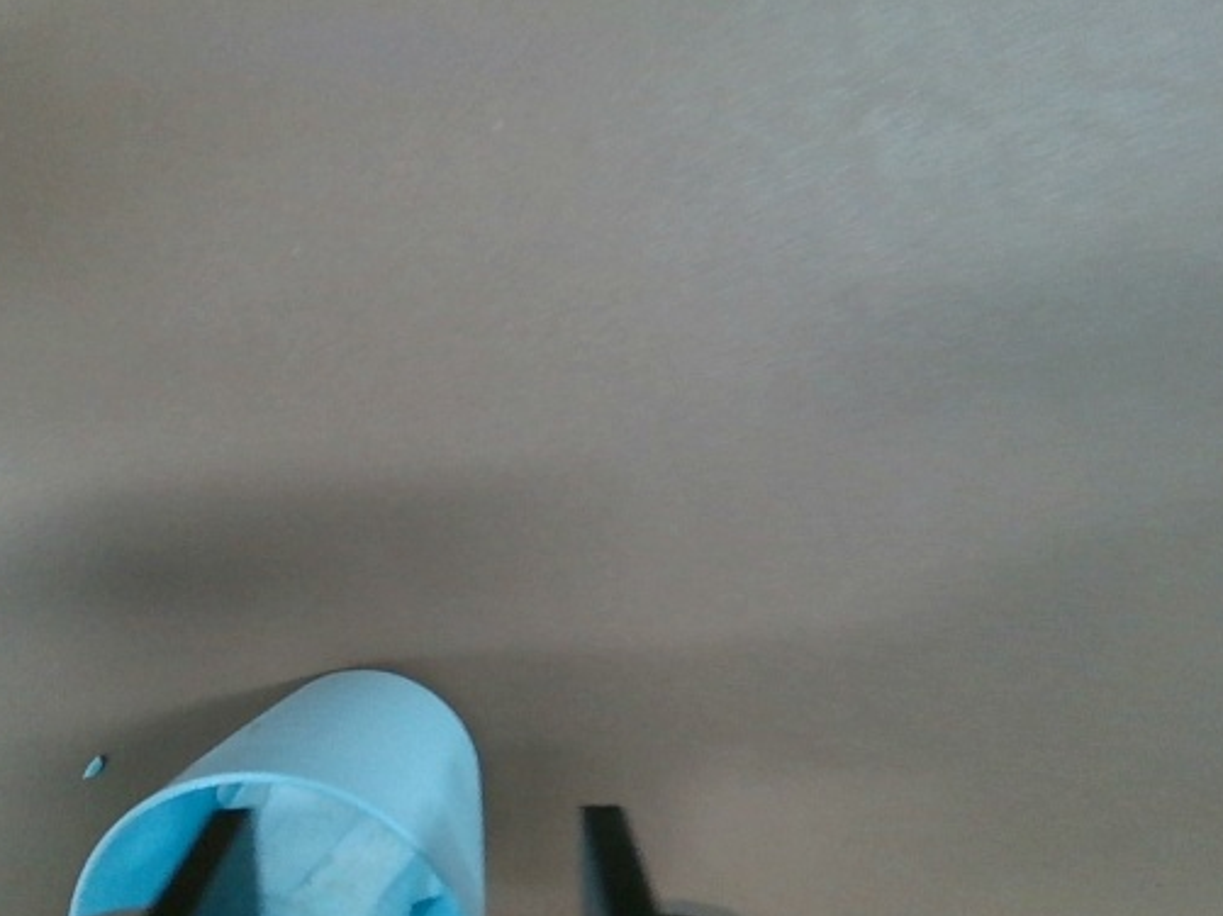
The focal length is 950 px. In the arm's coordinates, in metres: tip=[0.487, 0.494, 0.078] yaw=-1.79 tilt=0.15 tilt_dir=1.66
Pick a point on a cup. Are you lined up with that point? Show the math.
Cup: at (364, 739)
Spot straight below the gripper: (421, 836)
Error right in the image ≈ -0.016 m
Error up in the image ≈ 0.009 m
Image right, in the arm's axes = (cos(yaw), sin(yaw)) = (cos(-1.79), sin(-1.79)) = (-0.217, -0.976)
Image up, in the arm's axes = (-sin(yaw), cos(yaw)) = (0.976, -0.217)
Move = error right × image right + error up × image up = -0.016 × (-0.217, -0.976) + 0.009 × (0.976, -0.217) = (0.012, 0.014) m
New position = tip + move = (0.487, 0.494) + (0.012, 0.014) = (0.499, 0.508) m
Distance to move = √(0.012² + 0.014²) = 0.018 m
Lined up (within 0.02 m)? 0.018 < 0.02, so yes
